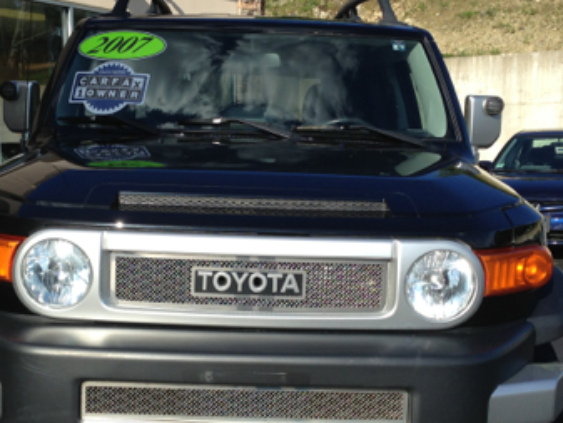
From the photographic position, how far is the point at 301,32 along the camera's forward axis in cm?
372

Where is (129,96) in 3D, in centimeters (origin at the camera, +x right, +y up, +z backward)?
(-60, 46, -341)

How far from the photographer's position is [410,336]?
2.25 meters

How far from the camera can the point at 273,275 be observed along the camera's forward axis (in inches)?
88.1

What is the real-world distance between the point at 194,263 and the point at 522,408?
0.94 metres

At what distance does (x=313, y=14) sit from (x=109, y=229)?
85.6ft

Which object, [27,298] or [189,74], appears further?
[189,74]

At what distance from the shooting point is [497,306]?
2355 millimetres

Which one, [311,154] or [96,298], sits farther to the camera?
[311,154]

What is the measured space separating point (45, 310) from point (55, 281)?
8cm

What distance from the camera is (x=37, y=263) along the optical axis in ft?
7.34

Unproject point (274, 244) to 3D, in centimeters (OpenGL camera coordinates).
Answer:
(-2, -9, -222)

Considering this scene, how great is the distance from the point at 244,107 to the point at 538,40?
22913 mm

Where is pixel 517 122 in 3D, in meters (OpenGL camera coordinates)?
(4.40, 1.65, -16.33)

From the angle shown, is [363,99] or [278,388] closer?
[278,388]

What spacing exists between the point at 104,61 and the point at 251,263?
1641mm

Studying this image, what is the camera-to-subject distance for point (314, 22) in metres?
3.82

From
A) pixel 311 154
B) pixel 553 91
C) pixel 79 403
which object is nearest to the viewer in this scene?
pixel 79 403

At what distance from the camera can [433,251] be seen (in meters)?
2.28

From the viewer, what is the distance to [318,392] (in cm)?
223

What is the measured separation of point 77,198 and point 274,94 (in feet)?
4.38

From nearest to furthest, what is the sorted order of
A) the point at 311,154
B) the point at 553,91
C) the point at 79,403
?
the point at 79,403
the point at 311,154
the point at 553,91

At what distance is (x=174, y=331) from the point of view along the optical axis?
221 cm
